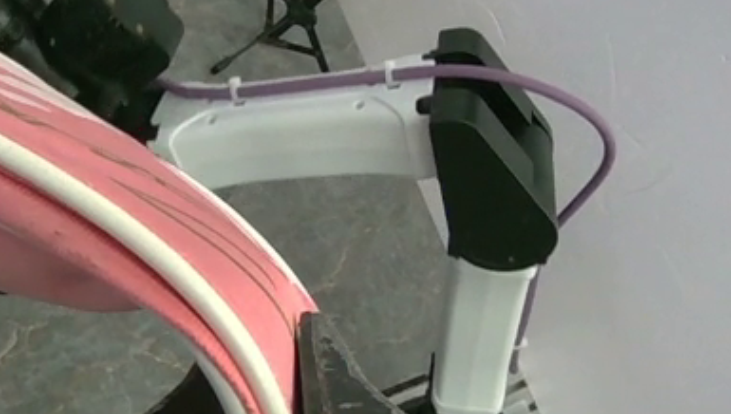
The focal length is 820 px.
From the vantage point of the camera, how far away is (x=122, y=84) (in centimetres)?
47.4

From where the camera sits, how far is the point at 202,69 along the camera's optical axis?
32.64 inches

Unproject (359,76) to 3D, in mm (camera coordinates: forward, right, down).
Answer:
(491, -5, -77)

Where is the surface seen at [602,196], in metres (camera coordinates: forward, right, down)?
(0.957, 0.265, -0.011)

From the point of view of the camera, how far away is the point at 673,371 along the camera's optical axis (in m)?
0.921

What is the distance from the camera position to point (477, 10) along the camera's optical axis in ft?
3.404

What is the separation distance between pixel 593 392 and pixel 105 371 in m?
0.601

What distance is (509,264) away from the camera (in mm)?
516

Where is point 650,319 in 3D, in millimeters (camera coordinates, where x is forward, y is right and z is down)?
(933, 311, 125)

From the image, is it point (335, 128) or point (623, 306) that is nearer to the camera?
point (335, 128)

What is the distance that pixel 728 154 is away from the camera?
34.60 inches

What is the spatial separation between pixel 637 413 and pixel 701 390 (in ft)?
0.252

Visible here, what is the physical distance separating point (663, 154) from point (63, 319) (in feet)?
2.129

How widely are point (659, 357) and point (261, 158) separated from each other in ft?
1.987

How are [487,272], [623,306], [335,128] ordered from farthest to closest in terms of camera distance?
1. [623,306]
2. [487,272]
3. [335,128]

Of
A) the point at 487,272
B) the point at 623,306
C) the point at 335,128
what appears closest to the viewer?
the point at 335,128

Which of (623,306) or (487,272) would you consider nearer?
(487,272)

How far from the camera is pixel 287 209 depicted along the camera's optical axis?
0.838 metres

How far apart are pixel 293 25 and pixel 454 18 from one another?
24.7 cm

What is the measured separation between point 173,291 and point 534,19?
95.4 cm

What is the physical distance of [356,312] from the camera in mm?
851

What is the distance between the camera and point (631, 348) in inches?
37.25
